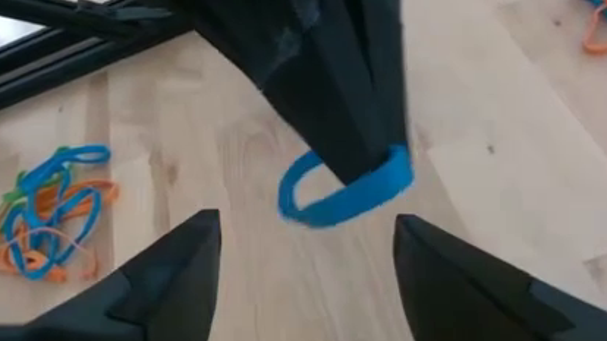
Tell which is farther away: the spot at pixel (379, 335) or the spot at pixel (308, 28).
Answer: the spot at pixel (379, 335)
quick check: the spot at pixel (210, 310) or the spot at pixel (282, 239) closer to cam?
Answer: The spot at pixel (210, 310) is nearer the lens.
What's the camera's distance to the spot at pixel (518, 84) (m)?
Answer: It's roughly 0.335 meters from the lens.
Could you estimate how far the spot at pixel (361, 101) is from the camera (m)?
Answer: Close to 0.103 meters.
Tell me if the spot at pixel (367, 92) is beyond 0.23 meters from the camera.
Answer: No.
